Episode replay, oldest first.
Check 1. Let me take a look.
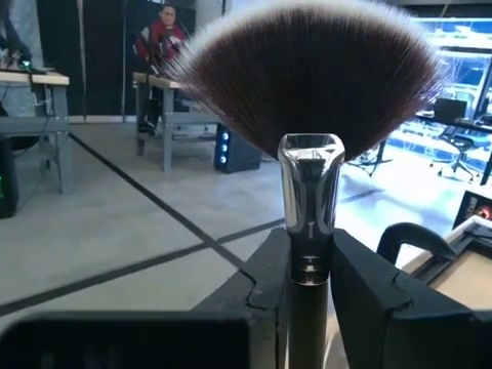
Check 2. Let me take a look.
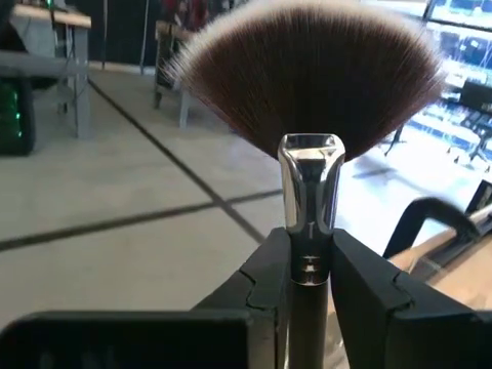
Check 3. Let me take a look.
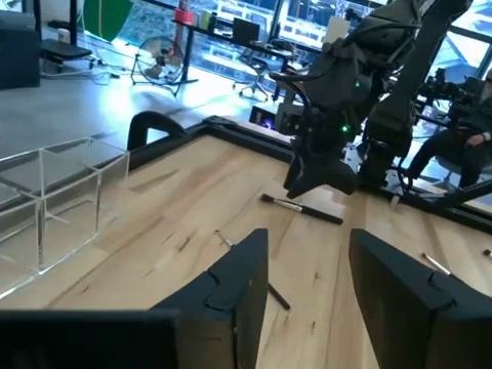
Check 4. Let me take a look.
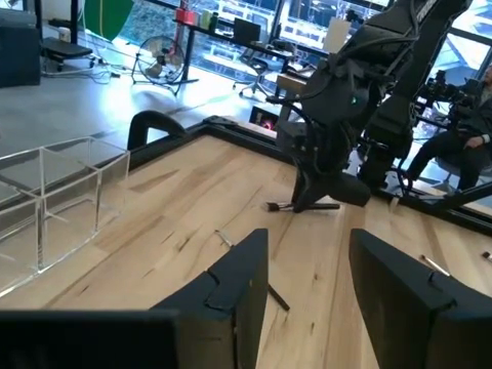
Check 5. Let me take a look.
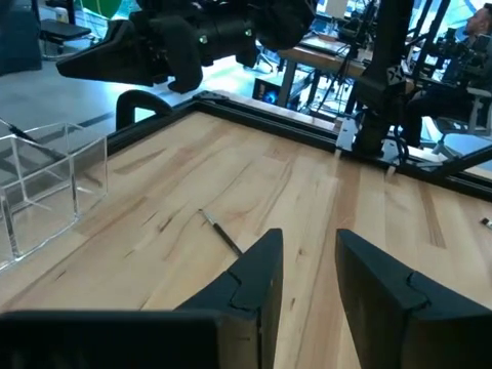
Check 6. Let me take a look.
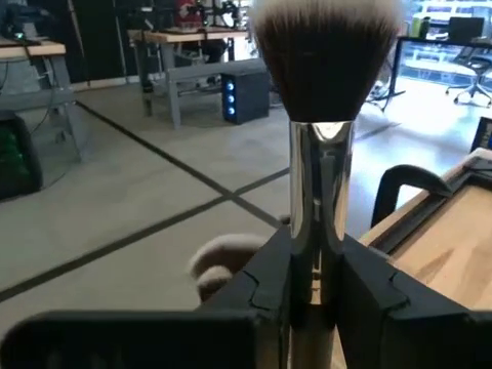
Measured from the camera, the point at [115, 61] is 4.49 metres away.
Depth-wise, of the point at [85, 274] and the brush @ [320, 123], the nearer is the brush @ [320, 123].
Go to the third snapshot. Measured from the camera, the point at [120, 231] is 0.38 metres away.
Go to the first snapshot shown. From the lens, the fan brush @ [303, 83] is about 0.10 metres away.
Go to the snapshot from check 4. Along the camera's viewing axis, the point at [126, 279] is 0.32 metres out.
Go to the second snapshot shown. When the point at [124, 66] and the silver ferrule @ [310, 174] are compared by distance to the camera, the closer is the silver ferrule @ [310, 174].
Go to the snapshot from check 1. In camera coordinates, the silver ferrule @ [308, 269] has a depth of 0.09 metres.
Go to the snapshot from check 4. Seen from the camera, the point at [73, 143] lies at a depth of 2.35 metres.
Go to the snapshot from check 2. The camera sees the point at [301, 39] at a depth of 0.09 metres.
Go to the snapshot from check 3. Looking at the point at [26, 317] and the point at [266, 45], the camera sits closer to the point at [26, 317].
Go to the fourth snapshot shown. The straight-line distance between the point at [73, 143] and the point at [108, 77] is 1.96 metres.
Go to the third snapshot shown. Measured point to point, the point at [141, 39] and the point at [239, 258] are 4.74 metres apart.
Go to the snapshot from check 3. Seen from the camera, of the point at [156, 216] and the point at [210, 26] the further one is the point at [210, 26].
